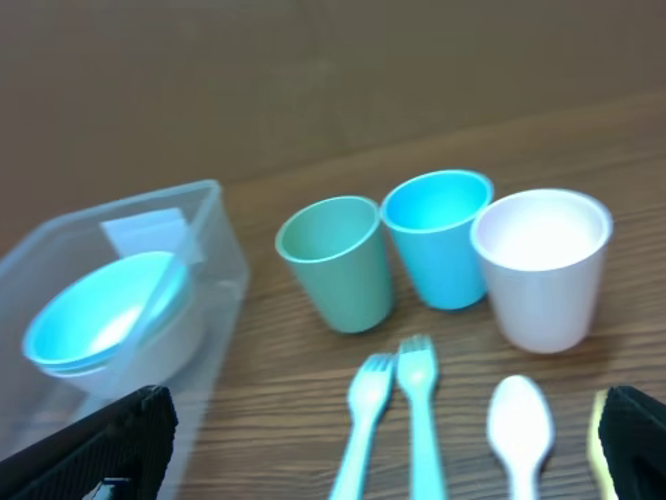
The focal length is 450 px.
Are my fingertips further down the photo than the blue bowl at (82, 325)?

Yes.

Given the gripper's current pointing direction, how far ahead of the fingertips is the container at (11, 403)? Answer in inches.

7.7 inches.

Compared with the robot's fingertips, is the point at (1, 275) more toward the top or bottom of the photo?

Top.

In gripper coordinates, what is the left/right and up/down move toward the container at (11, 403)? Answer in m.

Left: 0.294 meters, then down: 0.187 meters.

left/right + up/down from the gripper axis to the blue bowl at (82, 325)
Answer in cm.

Left: 25.2 centimeters, then down: 14.3 centimeters.

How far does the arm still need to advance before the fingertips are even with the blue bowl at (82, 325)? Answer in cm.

23.9 centimeters.

